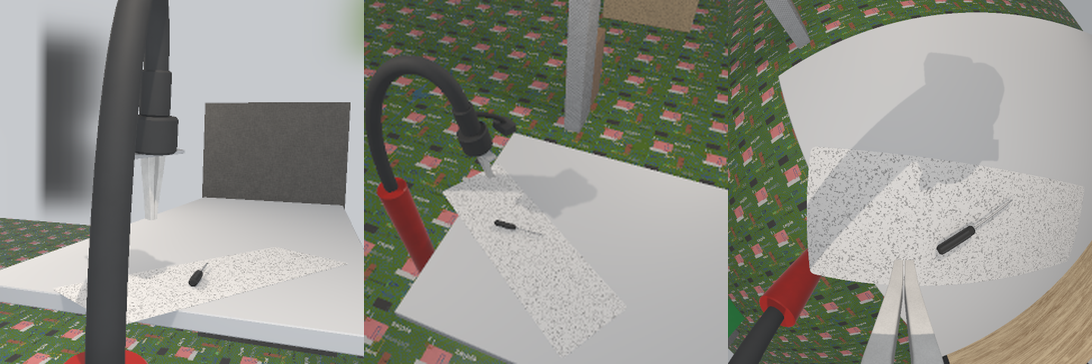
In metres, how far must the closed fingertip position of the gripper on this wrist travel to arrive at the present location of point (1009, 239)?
0.240

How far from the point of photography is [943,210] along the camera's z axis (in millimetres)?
253

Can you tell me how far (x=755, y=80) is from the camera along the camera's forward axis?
0.824 m

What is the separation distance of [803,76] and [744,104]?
4.368ft

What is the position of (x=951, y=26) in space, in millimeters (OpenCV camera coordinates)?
(82, -295, 235)

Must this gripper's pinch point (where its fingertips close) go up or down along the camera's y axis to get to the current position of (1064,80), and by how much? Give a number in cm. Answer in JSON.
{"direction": "up", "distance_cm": 33.0}

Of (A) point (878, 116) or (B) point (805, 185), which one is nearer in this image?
(A) point (878, 116)

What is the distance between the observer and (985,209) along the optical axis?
26.2 centimetres

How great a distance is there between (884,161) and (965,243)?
0.179m

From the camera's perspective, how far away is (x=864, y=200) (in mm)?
238

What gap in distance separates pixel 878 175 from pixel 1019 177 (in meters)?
0.237

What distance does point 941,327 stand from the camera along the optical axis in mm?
273

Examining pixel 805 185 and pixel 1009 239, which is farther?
pixel 805 185

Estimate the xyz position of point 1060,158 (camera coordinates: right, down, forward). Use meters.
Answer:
(0.327, -0.050, 0.282)

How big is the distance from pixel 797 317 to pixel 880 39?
0.547 m

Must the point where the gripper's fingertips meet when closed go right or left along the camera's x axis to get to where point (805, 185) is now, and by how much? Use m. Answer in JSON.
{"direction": "left", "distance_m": 0.633}

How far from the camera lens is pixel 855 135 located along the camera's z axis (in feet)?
0.759

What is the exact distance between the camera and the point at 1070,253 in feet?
1.027

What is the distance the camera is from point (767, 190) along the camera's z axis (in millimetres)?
910

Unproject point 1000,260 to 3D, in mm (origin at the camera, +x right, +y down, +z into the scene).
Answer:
(167, 144, 275)

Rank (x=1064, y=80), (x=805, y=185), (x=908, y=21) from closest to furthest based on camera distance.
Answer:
(x=908, y=21)
(x=1064, y=80)
(x=805, y=185)

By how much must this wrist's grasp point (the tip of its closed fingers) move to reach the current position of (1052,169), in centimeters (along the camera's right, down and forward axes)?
(30.0, -9.2, 15.5)

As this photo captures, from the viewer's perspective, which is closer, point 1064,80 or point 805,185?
point 1064,80

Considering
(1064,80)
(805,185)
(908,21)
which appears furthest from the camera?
(805,185)

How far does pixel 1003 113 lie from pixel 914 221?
0.766 feet

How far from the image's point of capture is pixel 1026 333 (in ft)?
1.087

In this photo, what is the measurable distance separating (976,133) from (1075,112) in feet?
1.114
